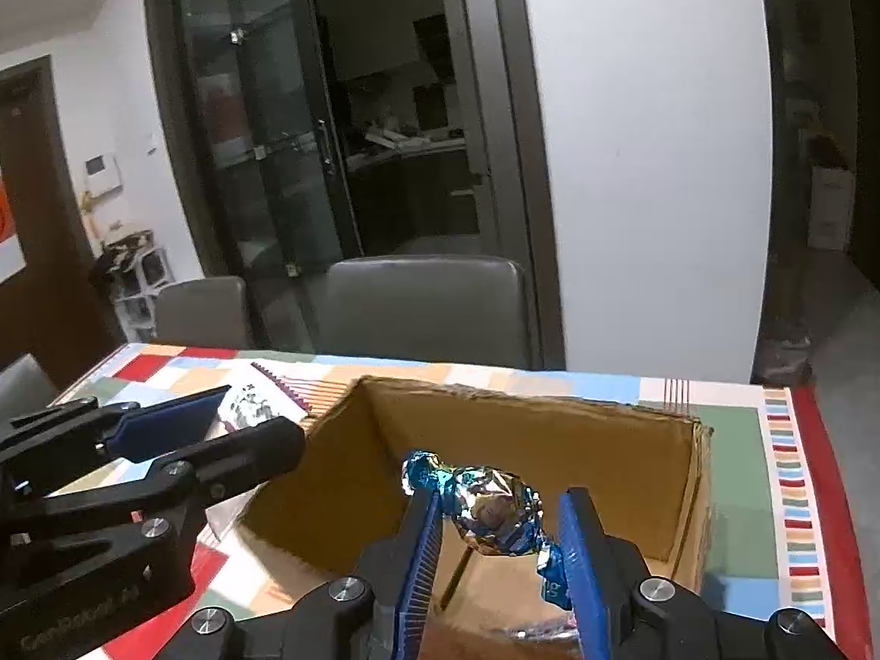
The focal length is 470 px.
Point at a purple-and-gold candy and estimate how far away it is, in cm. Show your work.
Pixel: (494, 510)
Edges: (476, 550), (524, 482)
Apparent span = √((524 - 476)² + (550 - 482)²) = 83 px
Real span ≈ 2.3 cm
Depth = focal length · real span / apparent span = 470 · 2.3 / 83 = 13.0 cm
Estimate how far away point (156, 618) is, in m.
0.308
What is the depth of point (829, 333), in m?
1.813
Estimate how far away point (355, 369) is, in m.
0.641
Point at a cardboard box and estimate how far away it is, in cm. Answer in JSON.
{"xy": [643, 462], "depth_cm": 27.1}
